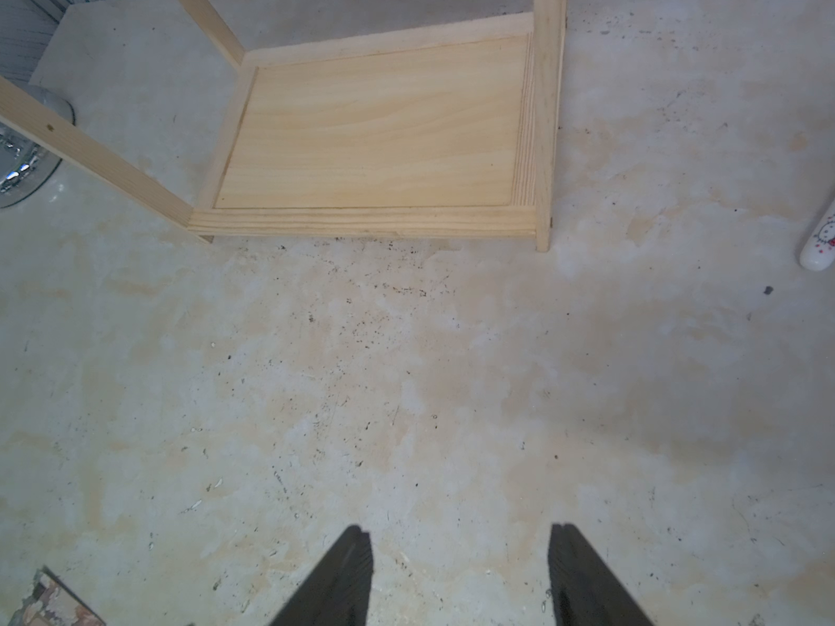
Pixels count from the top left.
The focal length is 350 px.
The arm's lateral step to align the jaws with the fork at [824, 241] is 8.1 inches right.
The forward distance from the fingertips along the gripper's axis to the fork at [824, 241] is 5.6 inches.
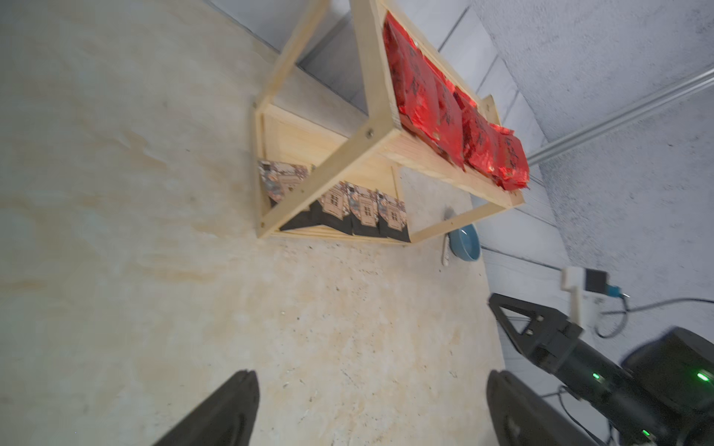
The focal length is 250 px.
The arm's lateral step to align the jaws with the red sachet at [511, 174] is 7.4 inches right.
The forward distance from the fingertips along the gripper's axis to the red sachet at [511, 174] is 10.2 inches.
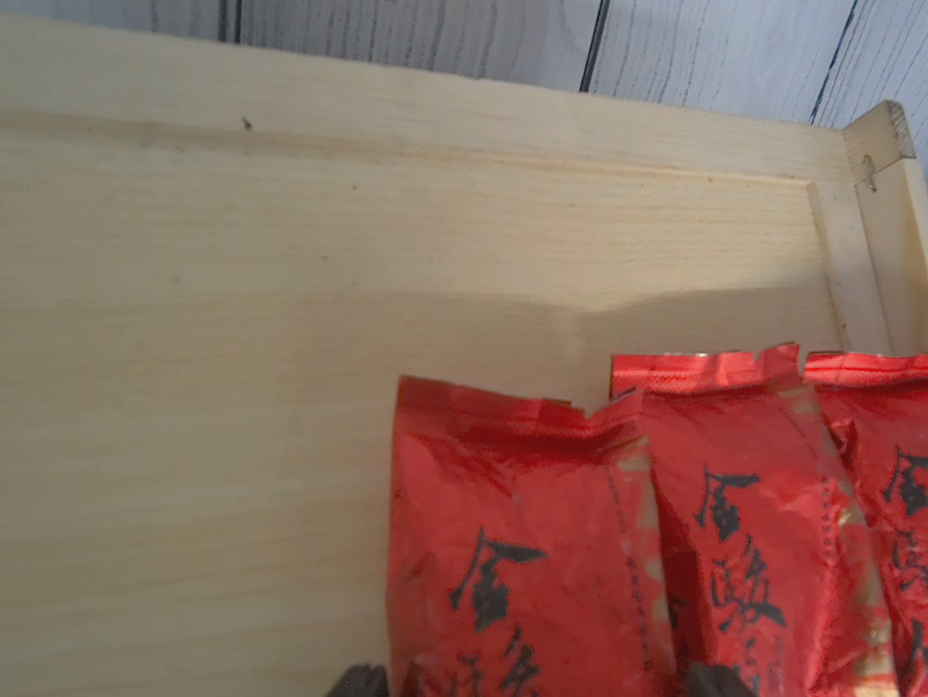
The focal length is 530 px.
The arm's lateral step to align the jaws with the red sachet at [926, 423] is 3.9 inches right.
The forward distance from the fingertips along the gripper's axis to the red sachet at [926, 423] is 1.9 inches.
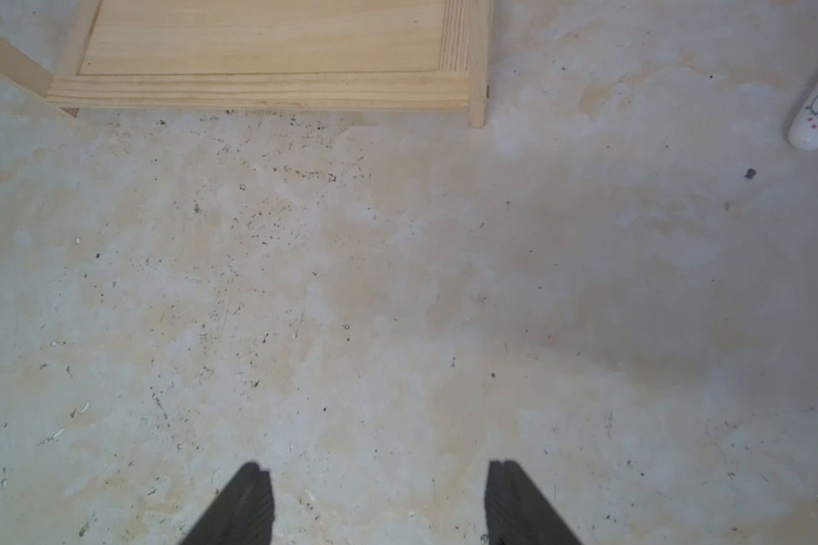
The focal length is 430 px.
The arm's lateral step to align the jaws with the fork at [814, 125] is 8.0 inches right.
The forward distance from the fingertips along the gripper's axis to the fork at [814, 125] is 5.5 inches.
